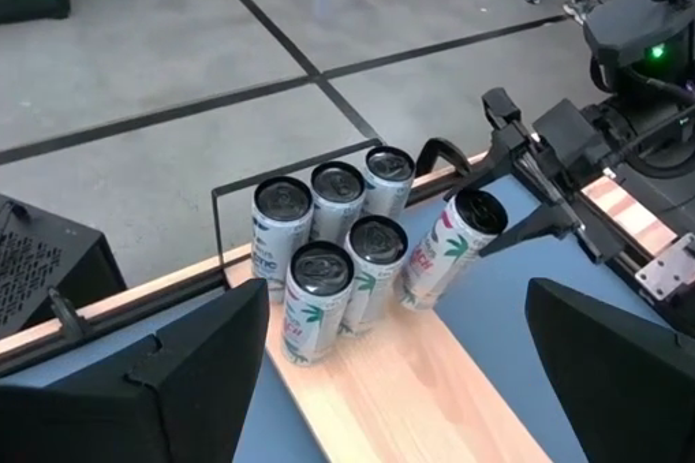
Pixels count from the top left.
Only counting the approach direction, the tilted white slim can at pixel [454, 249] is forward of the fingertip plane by 29 centimeters.
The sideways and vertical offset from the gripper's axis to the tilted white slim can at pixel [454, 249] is 8 centimeters to the right and 11 centimeters down.
